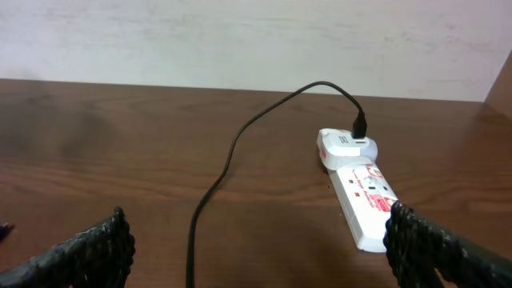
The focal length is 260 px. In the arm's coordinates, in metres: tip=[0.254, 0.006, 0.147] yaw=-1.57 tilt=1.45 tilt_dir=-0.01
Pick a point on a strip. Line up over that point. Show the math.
Strip: pixel (364, 204)
Spot straight below the gripper: below the image
Offset right in the image ≈ 0.125 m
Offset up in the image ≈ 0.145 m
Image right, in the arm's axes = (cos(yaw), sin(yaw)) = (cos(-1.57), sin(-1.57)) = (0.001, -1.000)
Image up, in the arm's axes = (-sin(yaw), cos(yaw)) = (1.000, 0.001)
Move = offset right × image right + offset up × image up = 0.125 × (0.001, -1.000) + 0.145 × (1.000, 0.001) = (0.145, -0.125) m
Target = tip + move = (0.254, 0.006) + (0.145, -0.125) = (0.399, -0.119) m
Length of the move = √(0.145² + (-0.125)²) = 0.191 m
Already lined up (within 0.02 m)? 0.191 ≥ 0.02, so no
